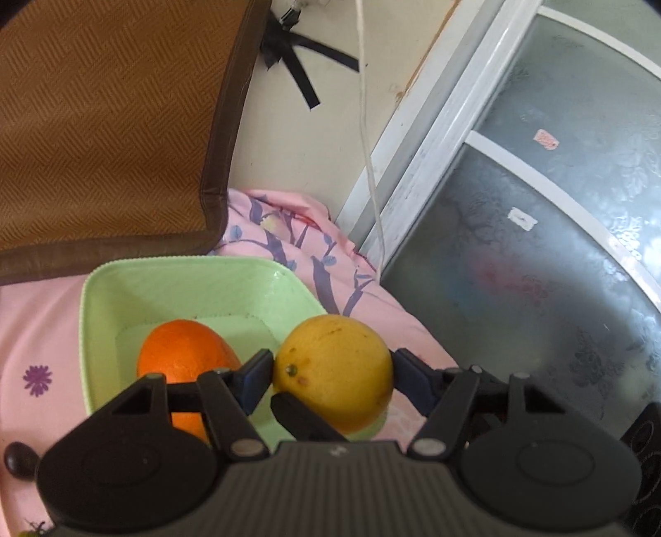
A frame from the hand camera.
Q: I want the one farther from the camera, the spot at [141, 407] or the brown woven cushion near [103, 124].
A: the brown woven cushion near [103, 124]
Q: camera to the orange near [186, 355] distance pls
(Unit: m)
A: 0.137 metres
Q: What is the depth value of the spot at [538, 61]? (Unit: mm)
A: 287 millimetres
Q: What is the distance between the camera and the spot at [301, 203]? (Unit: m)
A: 0.424 metres
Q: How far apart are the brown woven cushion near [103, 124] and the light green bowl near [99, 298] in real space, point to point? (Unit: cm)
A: 18.3 centimetres
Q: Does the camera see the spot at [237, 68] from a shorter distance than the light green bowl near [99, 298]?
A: no
